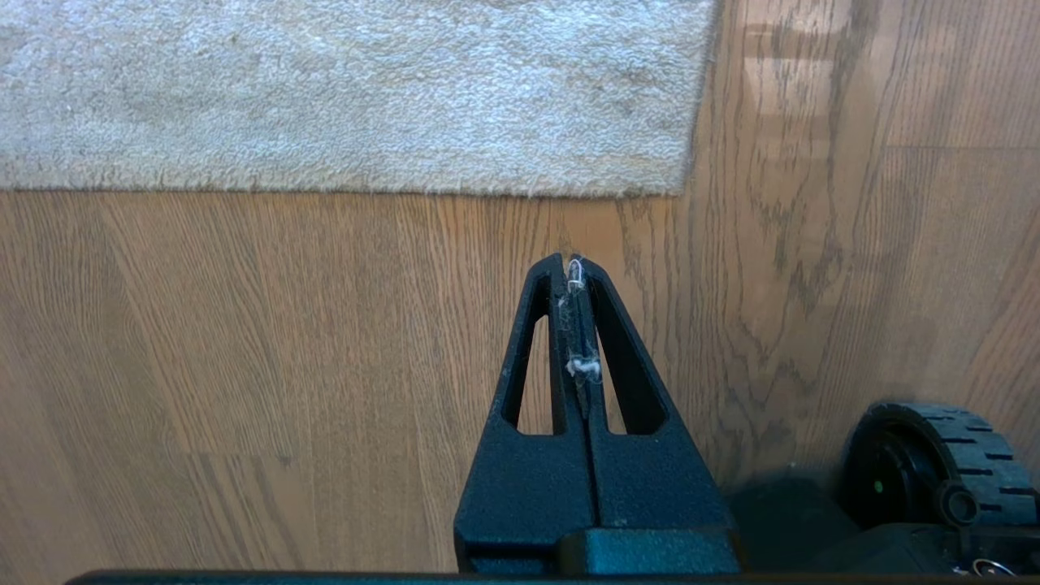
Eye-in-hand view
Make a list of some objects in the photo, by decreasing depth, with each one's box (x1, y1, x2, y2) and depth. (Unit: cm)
- black rubber wheel: [838, 403, 1038, 529], 42.7 cm
- beige rug: [0, 0, 717, 196], 37.8 cm

